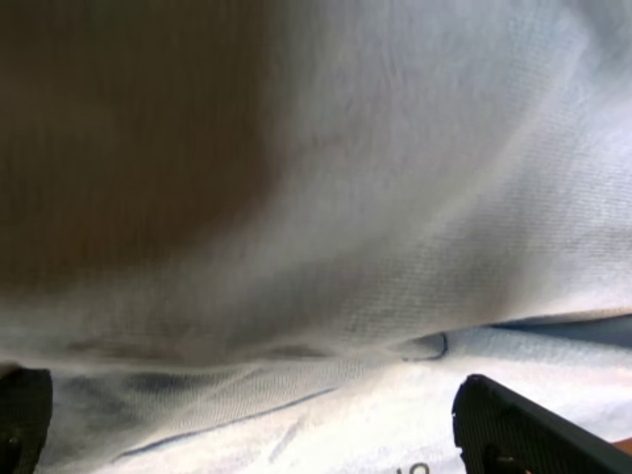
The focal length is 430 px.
> Compute the up-down displacement of the fabric at <188, 202> from the gripper's pointing axis in the end effector's frame. Round it.
Move 5 cm up.
> Is the target, the fabric at <188, 202>, left or right of where the fingers are?
That's left.
